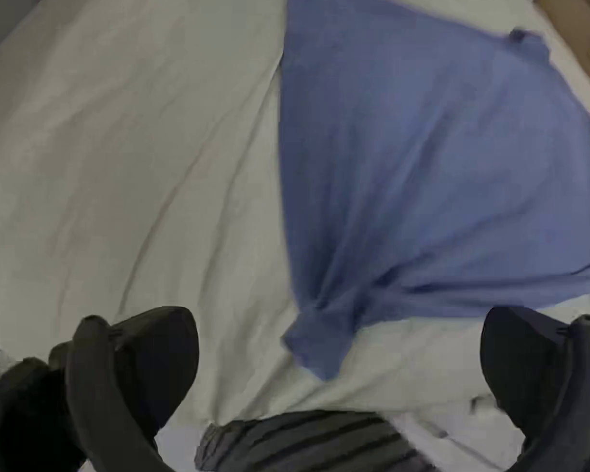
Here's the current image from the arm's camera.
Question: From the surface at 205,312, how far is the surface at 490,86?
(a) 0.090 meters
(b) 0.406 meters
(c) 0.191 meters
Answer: (b) 0.406 meters

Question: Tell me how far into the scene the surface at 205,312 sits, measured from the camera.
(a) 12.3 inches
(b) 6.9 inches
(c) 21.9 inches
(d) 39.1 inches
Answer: (b) 6.9 inches

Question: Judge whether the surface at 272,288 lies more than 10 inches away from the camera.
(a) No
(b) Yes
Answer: (a) No

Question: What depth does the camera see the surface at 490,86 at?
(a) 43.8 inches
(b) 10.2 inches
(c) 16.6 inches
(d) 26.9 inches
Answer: (b) 10.2 inches

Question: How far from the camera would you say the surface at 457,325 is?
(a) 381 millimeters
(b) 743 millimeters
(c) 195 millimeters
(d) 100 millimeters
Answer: (c) 195 millimeters

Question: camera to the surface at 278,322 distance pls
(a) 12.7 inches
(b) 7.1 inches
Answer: (b) 7.1 inches

